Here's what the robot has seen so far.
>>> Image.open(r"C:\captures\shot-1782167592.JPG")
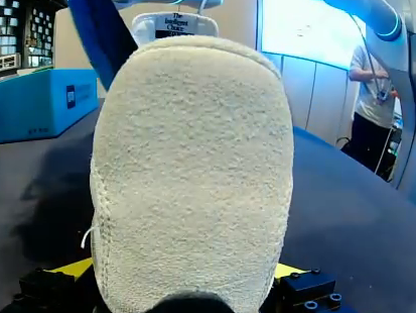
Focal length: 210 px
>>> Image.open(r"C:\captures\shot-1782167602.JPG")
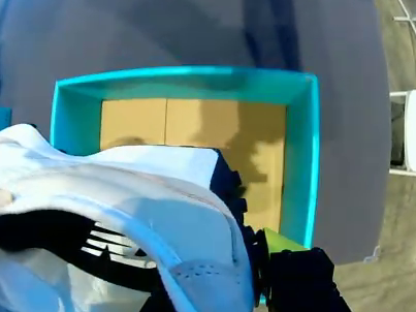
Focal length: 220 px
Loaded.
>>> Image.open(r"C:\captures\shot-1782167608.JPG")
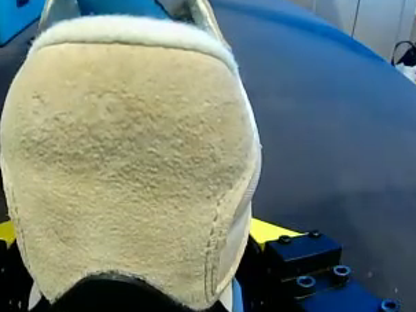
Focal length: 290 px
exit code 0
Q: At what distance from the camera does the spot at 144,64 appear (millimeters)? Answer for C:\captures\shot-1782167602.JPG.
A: 391 mm from the camera.
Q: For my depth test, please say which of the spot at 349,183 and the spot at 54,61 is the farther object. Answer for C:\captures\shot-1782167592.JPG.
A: I'd go with the spot at 54,61.
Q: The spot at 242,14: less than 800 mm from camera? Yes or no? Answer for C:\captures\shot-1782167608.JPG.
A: yes
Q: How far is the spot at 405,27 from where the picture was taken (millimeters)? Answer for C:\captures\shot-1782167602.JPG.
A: It's 933 mm away.
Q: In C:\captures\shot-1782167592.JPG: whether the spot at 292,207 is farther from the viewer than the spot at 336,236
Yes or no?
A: yes
